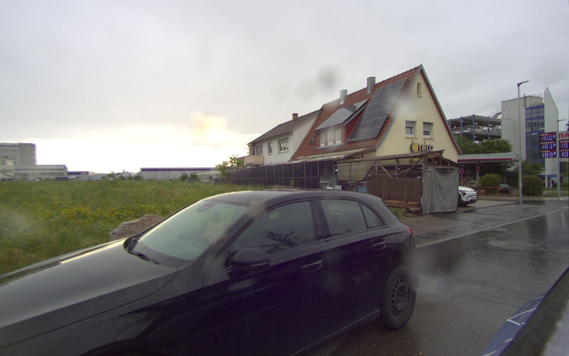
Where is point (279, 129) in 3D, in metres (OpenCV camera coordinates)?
(-0.14, -5.11, 34.82)

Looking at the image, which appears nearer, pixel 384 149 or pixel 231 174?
pixel 384 149

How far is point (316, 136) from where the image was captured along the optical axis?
27.2m

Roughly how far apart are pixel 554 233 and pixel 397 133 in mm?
12520

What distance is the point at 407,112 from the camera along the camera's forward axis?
68.3 ft

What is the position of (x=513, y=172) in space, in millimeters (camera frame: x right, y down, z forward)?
(43980, -344, 55558)

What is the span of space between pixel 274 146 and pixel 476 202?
69.2 ft

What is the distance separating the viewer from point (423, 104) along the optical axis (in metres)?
21.1

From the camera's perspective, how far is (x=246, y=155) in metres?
39.2

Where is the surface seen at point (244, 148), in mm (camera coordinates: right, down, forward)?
(-4801, -3332, 39082)

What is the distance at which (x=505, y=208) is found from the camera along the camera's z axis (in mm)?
15384

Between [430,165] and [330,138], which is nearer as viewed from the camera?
[430,165]

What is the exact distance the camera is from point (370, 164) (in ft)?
50.0

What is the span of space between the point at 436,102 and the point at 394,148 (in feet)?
17.9

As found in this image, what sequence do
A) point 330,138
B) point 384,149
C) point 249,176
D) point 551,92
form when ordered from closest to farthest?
point 384,149, point 330,138, point 249,176, point 551,92

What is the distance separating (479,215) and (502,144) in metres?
53.4

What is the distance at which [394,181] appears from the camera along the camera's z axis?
13.7 meters

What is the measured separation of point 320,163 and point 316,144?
26.8ft

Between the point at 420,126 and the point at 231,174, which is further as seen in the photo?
the point at 231,174

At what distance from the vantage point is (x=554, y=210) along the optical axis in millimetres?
16020

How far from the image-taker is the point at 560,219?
12259mm

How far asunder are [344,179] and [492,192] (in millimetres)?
27232

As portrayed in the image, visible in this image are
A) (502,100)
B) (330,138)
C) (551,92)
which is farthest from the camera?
(502,100)
